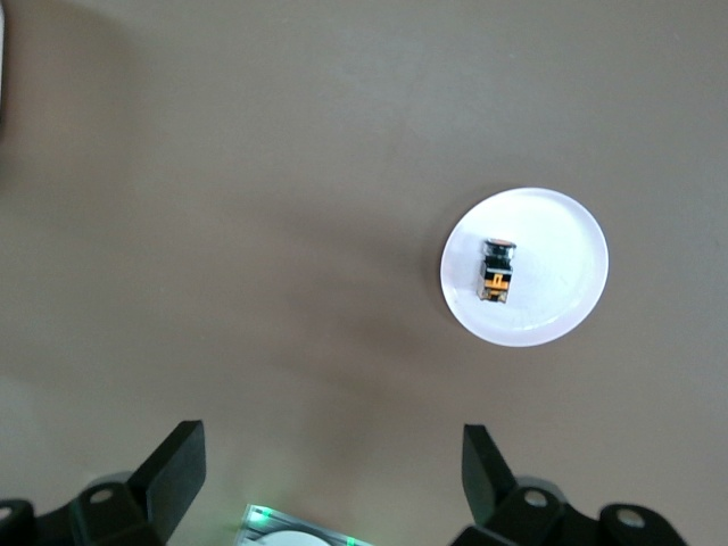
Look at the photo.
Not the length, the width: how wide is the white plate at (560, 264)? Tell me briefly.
It's about 18.5 centimeters across.
